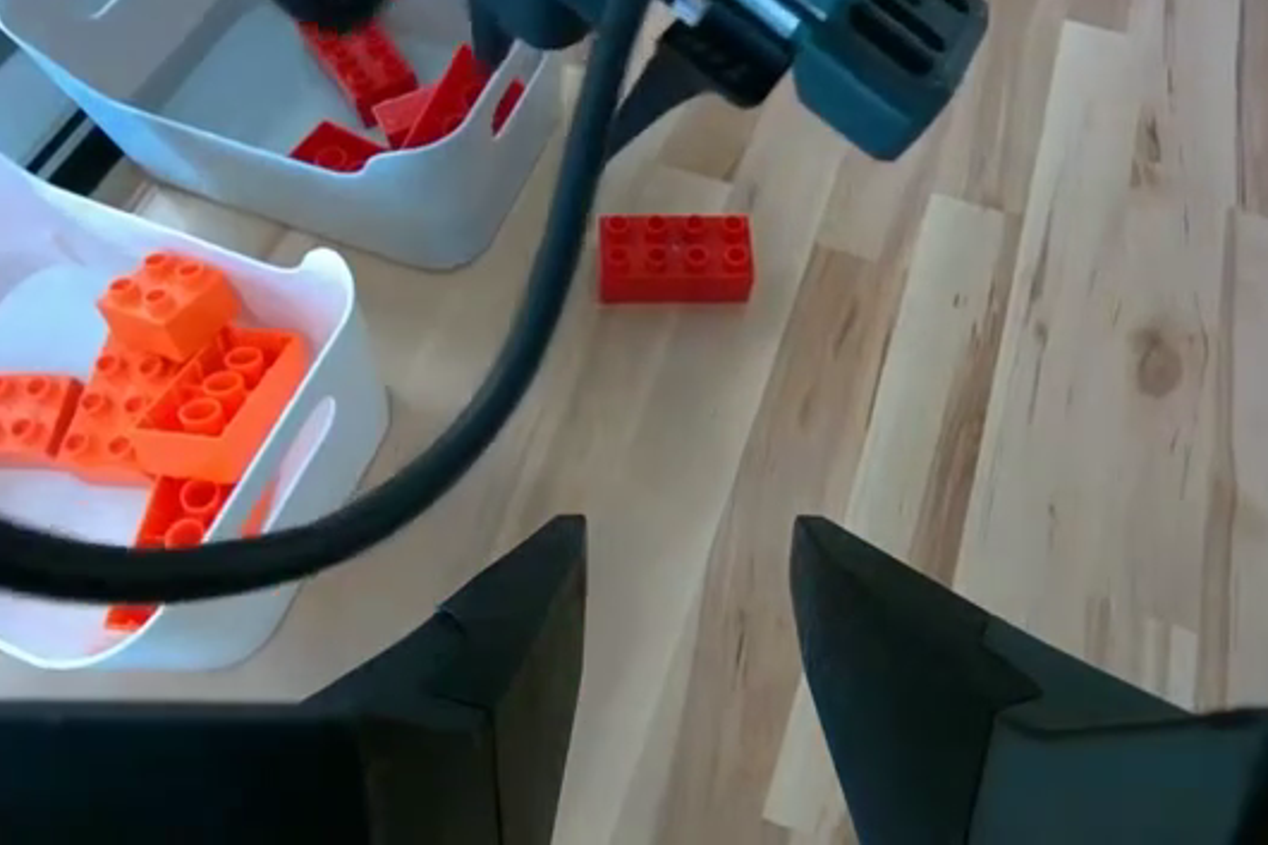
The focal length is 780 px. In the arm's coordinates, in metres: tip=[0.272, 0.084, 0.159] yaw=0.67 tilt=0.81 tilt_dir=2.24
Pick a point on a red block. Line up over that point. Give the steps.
Red block: pixel (675, 259)
Going straight down, the gripper lands at: (659, 702)
Error right in the picture ≈ 0.008 m
Error up in the picture ≈ 0.170 m
Picture right, in the arm's axes = (cos(yaw), sin(yaw)) = (cos(0.67), sin(0.67)) = (0.784, 0.621)
Picture up, in the arm's axes = (-sin(yaw), cos(yaw)) = (-0.621, 0.784)
Move = error right × picture right + error up × picture up = 0.008 × (0.784, 0.621) + 0.170 × (-0.621, 0.784) = (-0.099, 0.138) m
Target = tip + move = (0.272, 0.084) + (-0.099, 0.138) = (0.173, 0.222) m
Distance to move = √((-0.099)² + 0.138²) = 0.170 m
Lined up before the move (within 0.02 m)? 0.170 ≥ 0.02, so no
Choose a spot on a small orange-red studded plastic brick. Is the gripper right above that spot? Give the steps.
Small orange-red studded plastic brick: pixel (163, 305)
Going straight down, the gripper lands at: (659, 702)
Error right in the picture ≈ -0.172 m
Error up in the picture ≈ 0.124 m
Picture right, in the arm's axes = (cos(yaw), sin(yaw)) = (cos(0.67), sin(0.67)) = (0.784, 0.621)
Picture up, in the arm's axes = (-sin(yaw), cos(yaw)) = (-0.621, 0.784)
Move = error right × picture right + error up × picture up = -0.172 × (0.784, 0.621) + 0.124 × (-0.621, 0.784) = (-0.212, -0.010) m
Target = tip + move = (0.272, 0.084) + (-0.212, -0.010) = (0.060, 0.074) m
Distance to move = √((-0.212)² + (-0.010)²) = 0.212 m
Lined up (within 0.02 m)? 0.212 ≥ 0.02, so no
